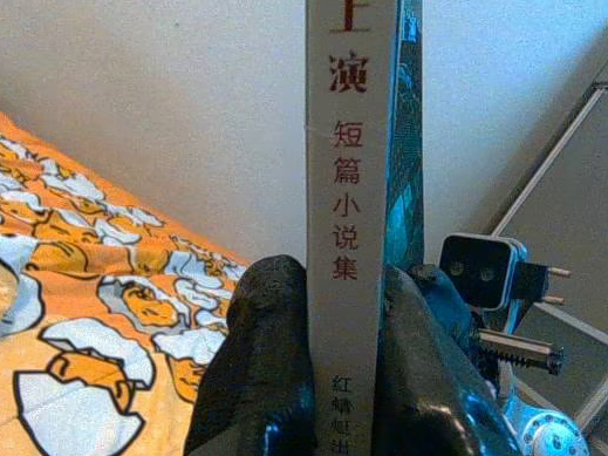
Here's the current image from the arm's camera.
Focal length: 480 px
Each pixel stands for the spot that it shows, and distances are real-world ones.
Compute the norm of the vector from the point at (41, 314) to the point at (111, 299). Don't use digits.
sixteen centimetres
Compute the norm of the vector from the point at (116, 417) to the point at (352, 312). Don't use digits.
fifty centimetres
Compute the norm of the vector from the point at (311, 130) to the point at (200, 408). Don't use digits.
four centimetres
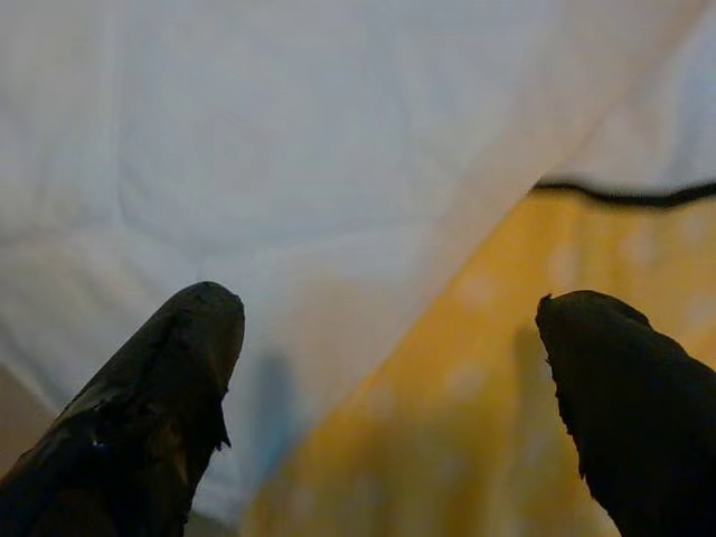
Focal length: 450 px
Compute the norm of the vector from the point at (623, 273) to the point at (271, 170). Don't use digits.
twelve centimetres
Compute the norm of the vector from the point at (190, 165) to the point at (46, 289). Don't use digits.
seven centimetres
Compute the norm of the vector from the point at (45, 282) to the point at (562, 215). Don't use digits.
eighteen centimetres
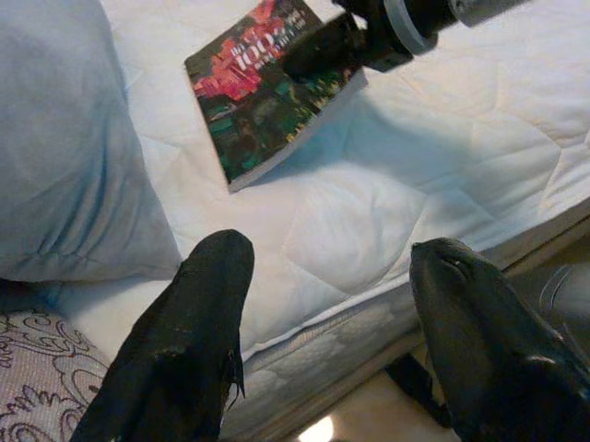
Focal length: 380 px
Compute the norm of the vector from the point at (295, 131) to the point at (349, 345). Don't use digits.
twenty-four centimetres
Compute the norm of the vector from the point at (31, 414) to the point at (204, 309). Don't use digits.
sixteen centimetres
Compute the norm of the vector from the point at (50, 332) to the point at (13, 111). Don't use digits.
thirteen centimetres
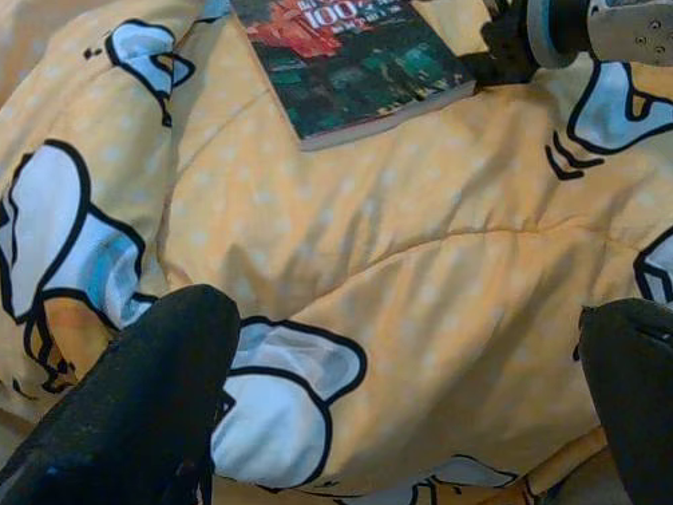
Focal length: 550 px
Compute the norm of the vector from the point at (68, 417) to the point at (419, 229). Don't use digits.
thirty-one centimetres
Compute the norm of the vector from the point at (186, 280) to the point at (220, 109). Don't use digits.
fourteen centimetres
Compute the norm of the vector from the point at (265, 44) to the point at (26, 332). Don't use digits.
twenty-eight centimetres
